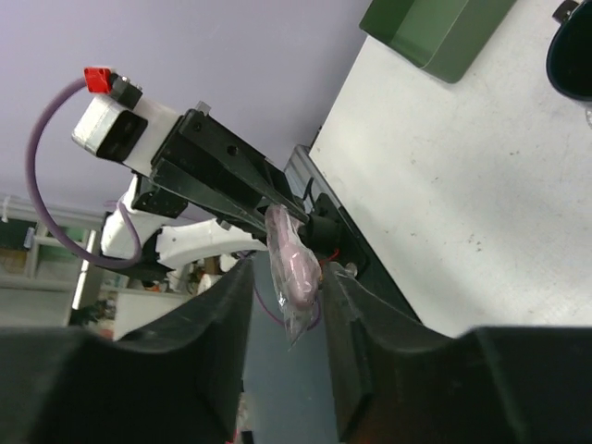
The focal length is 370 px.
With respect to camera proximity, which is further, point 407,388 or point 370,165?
point 370,165

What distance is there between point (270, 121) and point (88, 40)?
35.8 cm

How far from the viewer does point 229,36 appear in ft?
2.182

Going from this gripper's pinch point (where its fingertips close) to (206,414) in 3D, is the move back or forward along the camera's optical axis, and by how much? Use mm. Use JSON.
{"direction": "back", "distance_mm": 77}

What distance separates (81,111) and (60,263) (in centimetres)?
237.5

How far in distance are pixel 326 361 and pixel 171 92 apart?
22.30 inches

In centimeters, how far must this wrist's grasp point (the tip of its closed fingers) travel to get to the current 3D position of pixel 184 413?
9.0

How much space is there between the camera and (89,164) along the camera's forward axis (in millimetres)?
724

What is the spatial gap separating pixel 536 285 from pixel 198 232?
46.2 cm

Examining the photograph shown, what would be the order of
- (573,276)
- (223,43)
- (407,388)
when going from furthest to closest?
(223,43)
(573,276)
(407,388)

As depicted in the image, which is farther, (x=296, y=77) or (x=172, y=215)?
(x=296, y=77)

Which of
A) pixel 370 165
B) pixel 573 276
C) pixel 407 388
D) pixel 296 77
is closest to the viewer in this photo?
pixel 407 388

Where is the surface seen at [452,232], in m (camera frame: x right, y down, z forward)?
(0.189, 0.014, 0.431)

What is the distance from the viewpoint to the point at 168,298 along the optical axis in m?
2.792

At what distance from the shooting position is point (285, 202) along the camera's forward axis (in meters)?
0.291

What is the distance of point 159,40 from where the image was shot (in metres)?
0.637

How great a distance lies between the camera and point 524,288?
348 millimetres

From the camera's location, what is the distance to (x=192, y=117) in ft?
0.935

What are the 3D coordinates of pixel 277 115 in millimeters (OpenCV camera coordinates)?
(-37, -227, 782)

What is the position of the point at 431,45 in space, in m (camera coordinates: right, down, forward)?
(0.198, -0.252, 0.520)

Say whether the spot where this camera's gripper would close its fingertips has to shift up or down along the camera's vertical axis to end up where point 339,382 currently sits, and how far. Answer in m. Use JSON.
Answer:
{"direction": "down", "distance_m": 0.028}

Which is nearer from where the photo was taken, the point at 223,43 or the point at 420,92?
the point at 420,92

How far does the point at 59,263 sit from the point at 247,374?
2.346m

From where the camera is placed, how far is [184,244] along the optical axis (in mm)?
598

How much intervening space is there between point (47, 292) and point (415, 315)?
2.853m

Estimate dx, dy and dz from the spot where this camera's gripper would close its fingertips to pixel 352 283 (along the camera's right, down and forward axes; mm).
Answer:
(21, 1, -37)

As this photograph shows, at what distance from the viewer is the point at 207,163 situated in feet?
0.963
